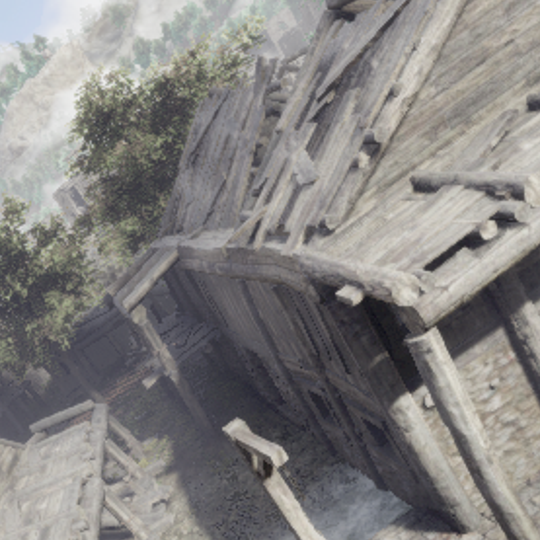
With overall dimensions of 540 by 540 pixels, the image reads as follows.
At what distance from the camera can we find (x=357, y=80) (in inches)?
496

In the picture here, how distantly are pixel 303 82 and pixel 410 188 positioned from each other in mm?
4491

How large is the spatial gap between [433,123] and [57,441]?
45.1 feet

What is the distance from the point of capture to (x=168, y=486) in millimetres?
18652

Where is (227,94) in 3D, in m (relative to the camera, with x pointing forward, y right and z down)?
(21.72, -1.60, -5.33)

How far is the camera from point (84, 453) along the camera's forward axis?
16.7 metres

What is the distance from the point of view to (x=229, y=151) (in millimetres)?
19841

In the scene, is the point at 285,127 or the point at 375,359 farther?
the point at 285,127

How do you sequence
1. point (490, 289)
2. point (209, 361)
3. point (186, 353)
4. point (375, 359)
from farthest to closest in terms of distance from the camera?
point (209, 361)
point (186, 353)
point (490, 289)
point (375, 359)

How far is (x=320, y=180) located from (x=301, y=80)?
4.08 m

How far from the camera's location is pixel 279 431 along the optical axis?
65.0 ft

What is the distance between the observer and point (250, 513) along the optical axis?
1697 cm

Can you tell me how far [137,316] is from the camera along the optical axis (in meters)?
19.4

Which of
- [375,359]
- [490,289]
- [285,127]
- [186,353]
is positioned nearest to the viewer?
[375,359]

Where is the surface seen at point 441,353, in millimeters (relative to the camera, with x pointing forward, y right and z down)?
(9251, 2271, 1241)

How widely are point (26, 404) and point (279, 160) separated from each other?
120 feet

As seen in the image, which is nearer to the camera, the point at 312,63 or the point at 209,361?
the point at 312,63

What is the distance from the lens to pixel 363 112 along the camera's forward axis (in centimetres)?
1164

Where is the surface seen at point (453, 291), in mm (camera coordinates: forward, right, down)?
(9250, 2350, 399)

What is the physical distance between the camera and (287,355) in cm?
1523

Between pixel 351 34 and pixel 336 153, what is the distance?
3.23 meters

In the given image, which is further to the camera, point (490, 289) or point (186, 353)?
point (186, 353)

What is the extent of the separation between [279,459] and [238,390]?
14251 millimetres
